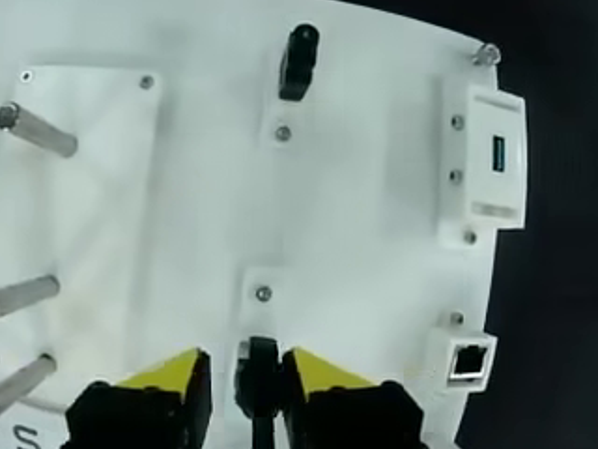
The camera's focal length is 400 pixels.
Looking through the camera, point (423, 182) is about 13.9 centimeters away.
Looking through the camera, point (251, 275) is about 12.9 centimeters away.
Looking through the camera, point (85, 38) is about 12.2 centimeters away.
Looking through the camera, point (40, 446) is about 11.6 centimeters away.
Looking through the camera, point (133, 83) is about 12.2 centimeters away.
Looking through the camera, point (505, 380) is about 15.1 centimeters away.
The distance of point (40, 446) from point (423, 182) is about 18.4 centimeters.
